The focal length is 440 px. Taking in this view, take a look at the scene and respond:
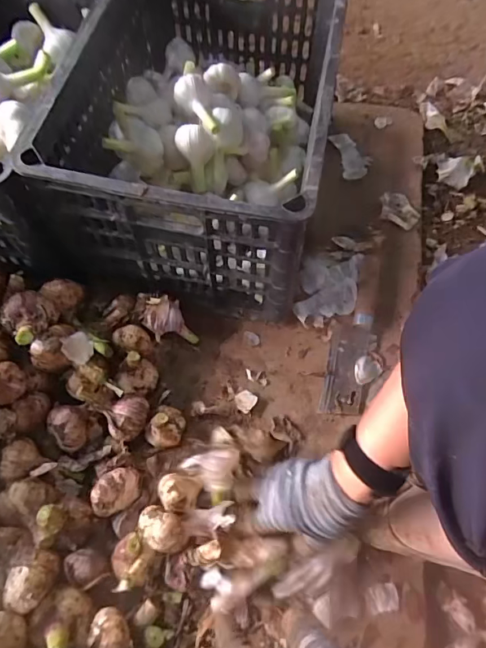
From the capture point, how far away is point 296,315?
1.973 feet

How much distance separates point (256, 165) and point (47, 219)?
270 mm

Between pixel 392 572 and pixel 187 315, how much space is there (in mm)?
386

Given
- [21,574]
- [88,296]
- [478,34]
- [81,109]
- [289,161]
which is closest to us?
[21,574]

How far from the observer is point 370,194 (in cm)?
71.5

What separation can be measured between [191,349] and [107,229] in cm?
18.0

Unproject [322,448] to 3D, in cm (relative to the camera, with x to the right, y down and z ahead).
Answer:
(9.6, 15.0, 52.3)

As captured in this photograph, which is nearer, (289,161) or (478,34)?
(289,161)

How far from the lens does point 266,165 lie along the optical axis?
0.602m

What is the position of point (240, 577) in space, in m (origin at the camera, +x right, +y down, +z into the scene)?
(-0.002, 0.239, 0.410)

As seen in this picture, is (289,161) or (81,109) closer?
(81,109)

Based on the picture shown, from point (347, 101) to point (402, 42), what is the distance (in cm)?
24.5

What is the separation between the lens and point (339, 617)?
0.423 m

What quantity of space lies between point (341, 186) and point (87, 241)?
405 mm

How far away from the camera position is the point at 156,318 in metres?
0.558

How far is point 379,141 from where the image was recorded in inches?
29.86

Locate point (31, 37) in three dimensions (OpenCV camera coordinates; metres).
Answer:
(-0.307, -0.417, 0.679)

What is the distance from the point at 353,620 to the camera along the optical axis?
429mm

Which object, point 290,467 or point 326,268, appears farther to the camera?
point 326,268

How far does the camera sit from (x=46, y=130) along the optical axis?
0.470 m

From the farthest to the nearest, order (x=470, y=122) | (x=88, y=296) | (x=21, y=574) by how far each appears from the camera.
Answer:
(x=470, y=122), (x=88, y=296), (x=21, y=574)

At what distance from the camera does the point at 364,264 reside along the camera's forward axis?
2.028ft

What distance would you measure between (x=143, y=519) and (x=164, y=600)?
0.296 ft
